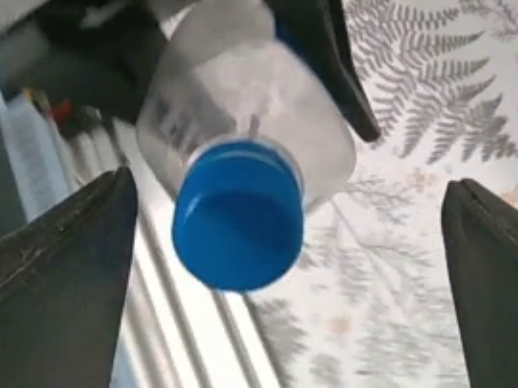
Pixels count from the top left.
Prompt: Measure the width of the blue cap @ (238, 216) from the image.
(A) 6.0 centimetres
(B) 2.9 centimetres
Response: B

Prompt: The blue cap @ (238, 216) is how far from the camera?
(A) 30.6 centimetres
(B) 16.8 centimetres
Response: B

